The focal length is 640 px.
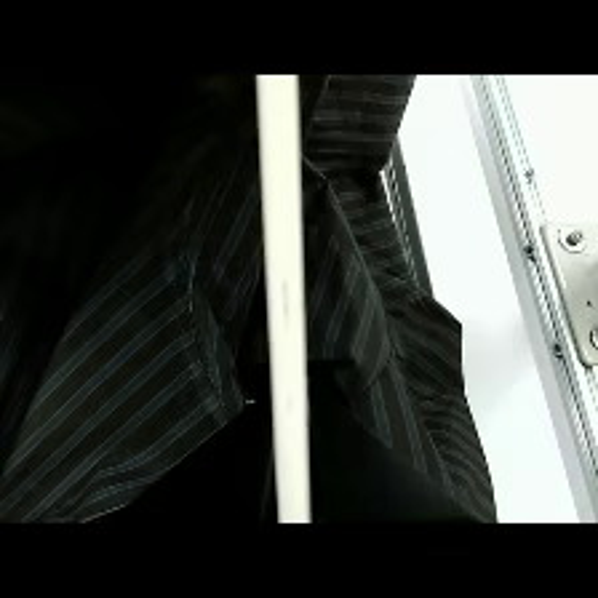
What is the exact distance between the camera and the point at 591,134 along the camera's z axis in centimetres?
47.4

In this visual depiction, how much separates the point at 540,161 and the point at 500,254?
8.8cm

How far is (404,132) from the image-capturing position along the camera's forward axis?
1.420 feet

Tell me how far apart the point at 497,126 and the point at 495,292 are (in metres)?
0.132

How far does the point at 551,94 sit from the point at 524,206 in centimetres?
11.0

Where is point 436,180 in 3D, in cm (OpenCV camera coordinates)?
(10.4, -8.5, 42.4)

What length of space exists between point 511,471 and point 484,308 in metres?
0.099

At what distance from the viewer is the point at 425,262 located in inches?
15.64

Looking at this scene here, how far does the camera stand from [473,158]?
0.440m

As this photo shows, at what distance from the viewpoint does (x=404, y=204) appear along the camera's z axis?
0.410 meters

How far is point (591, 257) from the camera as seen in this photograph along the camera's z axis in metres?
0.415

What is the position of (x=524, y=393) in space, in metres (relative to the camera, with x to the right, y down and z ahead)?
(0.146, 0.050, 0.381)

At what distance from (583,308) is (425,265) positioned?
0.101m

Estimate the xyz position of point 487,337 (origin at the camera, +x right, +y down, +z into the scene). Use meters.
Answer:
(0.127, 0.017, 0.389)

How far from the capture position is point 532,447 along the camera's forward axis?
37.0 cm

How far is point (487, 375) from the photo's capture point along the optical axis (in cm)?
37.9

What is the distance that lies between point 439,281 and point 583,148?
6.84 inches

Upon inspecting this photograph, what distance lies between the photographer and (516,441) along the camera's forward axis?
1.208 feet
